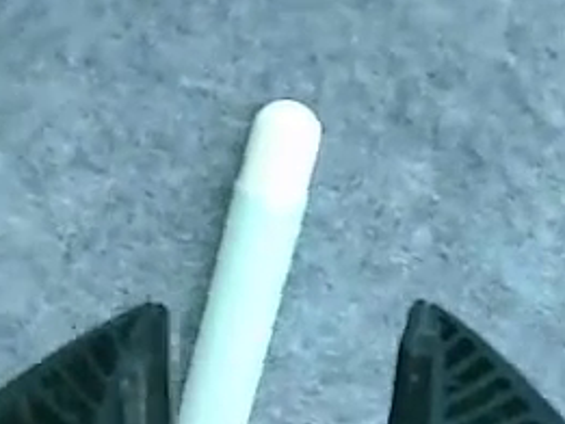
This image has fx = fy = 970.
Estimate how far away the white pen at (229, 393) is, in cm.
16.9
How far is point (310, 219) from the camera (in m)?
0.168
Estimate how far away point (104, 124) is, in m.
0.169
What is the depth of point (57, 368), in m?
0.114
